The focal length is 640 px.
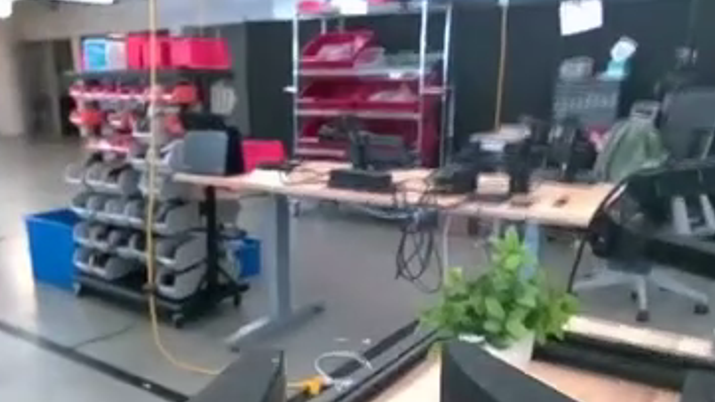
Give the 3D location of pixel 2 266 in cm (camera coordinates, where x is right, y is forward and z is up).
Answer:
(-233.5, 401.7, -42.6)

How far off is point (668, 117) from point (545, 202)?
82.41 inches

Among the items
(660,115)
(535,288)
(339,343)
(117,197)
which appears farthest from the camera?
(660,115)

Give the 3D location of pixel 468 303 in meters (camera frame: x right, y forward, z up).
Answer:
(0.114, 0.672, -0.108)

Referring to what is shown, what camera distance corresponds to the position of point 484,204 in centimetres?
222.1

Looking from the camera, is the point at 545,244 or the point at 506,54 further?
the point at 506,54

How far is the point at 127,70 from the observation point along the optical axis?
3174mm

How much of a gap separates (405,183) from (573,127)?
0.658 meters

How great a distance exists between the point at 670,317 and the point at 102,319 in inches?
116.80

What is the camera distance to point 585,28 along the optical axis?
5.047 m

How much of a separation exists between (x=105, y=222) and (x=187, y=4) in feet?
11.092

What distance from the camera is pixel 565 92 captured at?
5107 mm

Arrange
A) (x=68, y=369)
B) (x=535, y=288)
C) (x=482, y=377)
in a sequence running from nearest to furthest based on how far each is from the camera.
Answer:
1. (x=482, y=377)
2. (x=535, y=288)
3. (x=68, y=369)

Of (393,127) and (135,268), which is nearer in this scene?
(135,268)

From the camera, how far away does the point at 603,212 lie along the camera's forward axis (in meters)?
0.845

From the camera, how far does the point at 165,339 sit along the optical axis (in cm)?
299.3

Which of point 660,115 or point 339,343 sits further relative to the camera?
point 660,115

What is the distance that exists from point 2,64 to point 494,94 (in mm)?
4328

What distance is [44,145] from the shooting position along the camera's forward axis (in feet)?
19.856

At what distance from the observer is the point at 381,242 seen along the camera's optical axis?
492.7cm

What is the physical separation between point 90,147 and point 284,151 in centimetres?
123.8

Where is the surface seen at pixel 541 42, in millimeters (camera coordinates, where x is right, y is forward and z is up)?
(1403, 5188, 1205)

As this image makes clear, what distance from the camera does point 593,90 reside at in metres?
5.019
